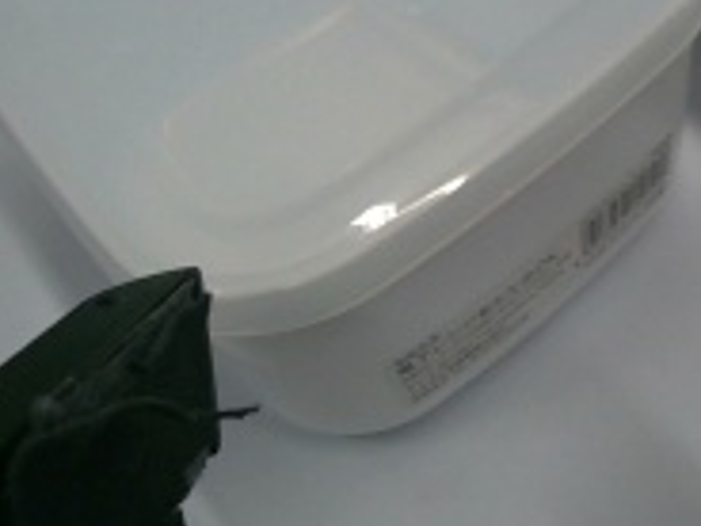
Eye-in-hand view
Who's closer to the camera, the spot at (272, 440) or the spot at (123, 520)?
spot at (123, 520)
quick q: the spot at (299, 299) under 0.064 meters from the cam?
No
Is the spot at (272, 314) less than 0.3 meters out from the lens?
Yes
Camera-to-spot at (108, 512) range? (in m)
0.074
